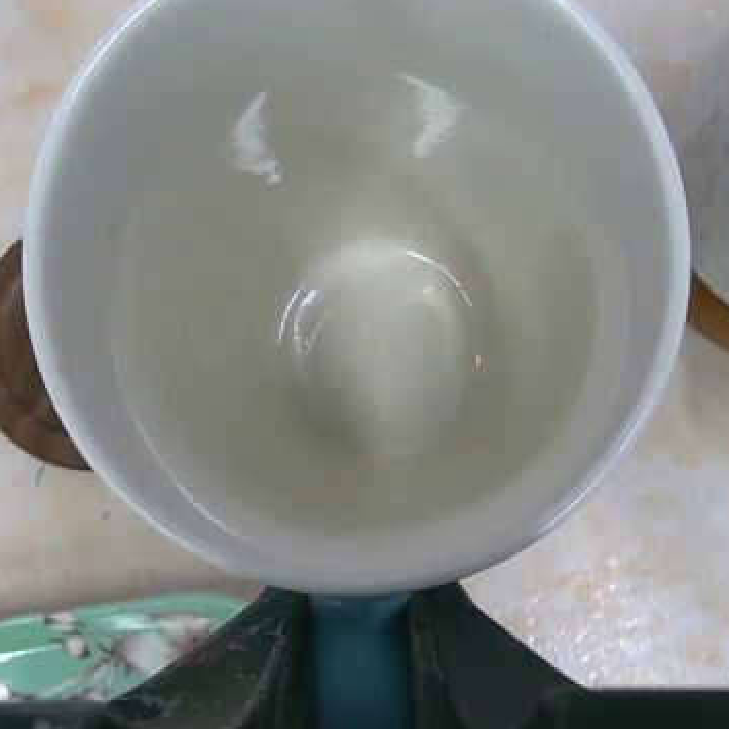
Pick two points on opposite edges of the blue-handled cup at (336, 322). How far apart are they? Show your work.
Actual size ≈ 8.0 cm
Opposite edges: (48, 133), (591, 489)
Size in pixels = √((591 − 48)² + (489 − 133)²) = 649 px
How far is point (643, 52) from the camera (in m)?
0.275
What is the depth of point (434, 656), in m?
0.093
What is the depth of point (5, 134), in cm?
28.6
